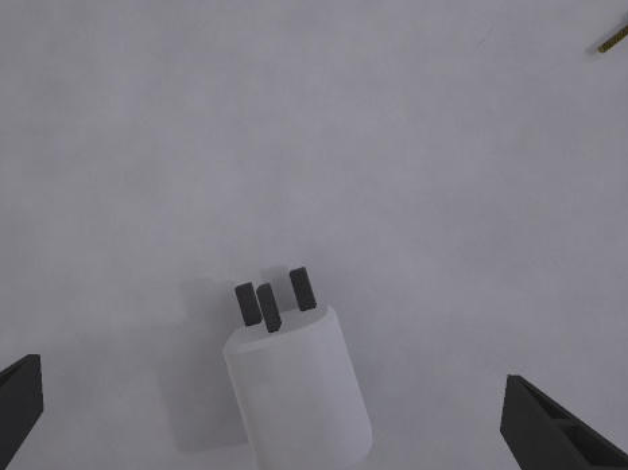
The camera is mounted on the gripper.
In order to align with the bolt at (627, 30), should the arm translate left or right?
right
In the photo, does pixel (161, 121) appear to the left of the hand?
yes
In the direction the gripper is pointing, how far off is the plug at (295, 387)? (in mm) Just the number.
48
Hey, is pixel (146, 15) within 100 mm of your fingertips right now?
no
